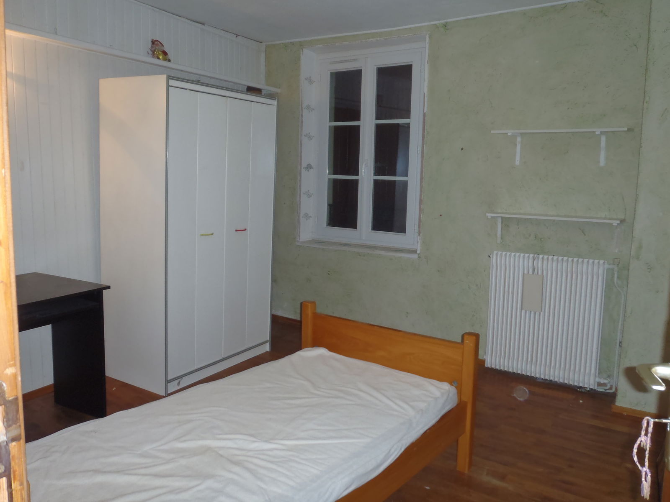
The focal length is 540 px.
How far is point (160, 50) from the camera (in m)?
3.57
